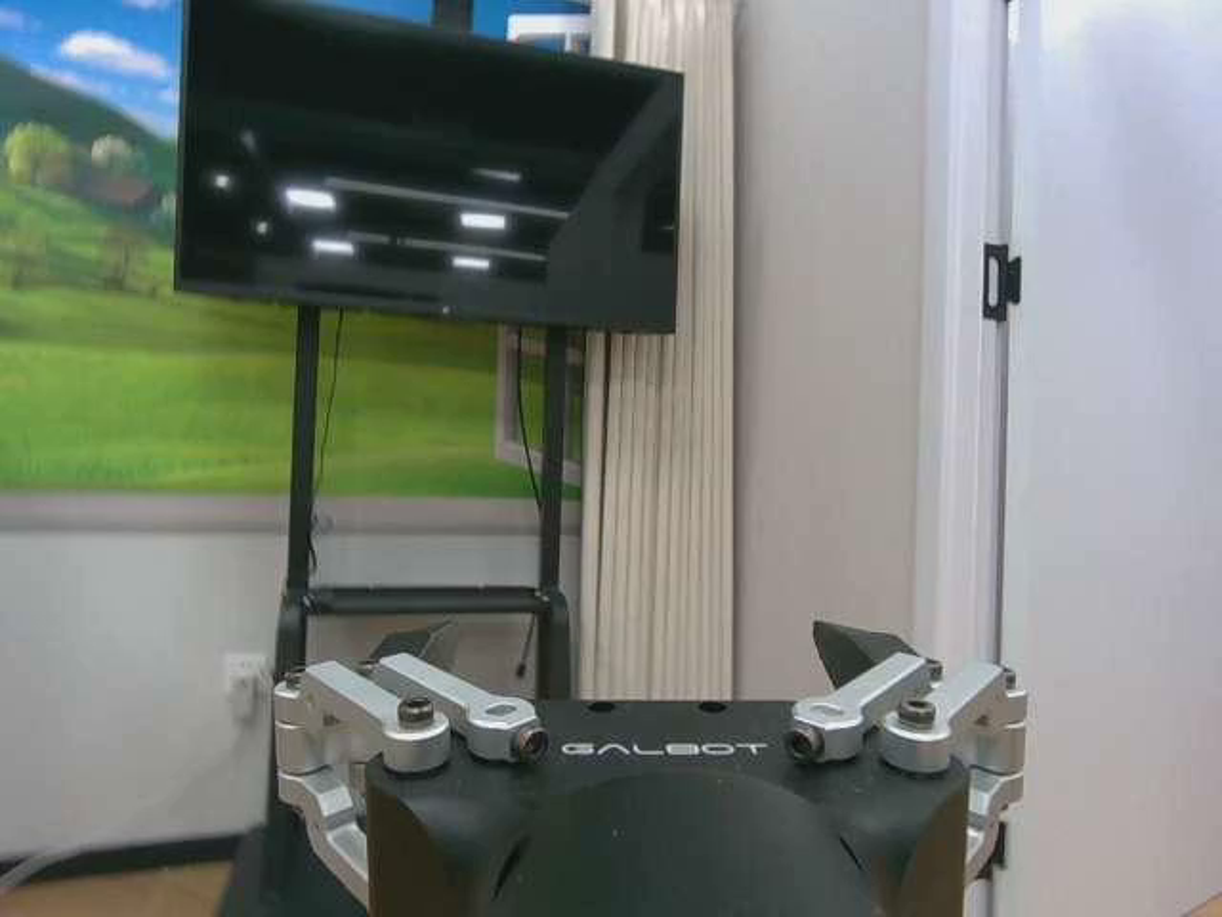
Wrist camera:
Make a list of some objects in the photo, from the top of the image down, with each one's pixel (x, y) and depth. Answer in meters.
black flat-screen television: [331, 157]; 1.375 m
green landscape mural: [113, 379]; 1.482 m
beige curtain: [655, 606]; 1.683 m
white door: [1112, 612]; 1.335 m
white wall socket: [245, 675]; 1.541 m
black metal TV stand: [266, 879]; 1.285 m

